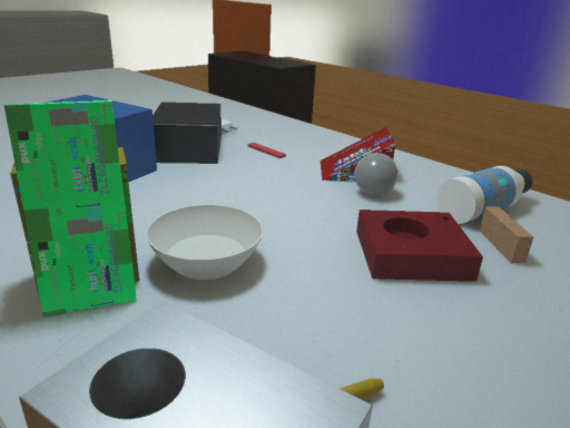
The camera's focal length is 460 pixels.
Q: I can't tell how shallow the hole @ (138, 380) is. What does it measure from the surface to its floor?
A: 1.8 inches
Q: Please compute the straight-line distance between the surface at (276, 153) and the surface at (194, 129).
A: 4.8 inches
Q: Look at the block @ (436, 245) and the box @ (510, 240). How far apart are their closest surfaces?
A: 1.6 inches
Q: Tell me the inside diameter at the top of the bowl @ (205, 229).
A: 3.7 inches
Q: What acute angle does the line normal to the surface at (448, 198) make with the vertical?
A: 90°
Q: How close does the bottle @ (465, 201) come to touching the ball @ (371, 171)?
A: 1.9 inches
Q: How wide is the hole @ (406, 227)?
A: 1.6 inches
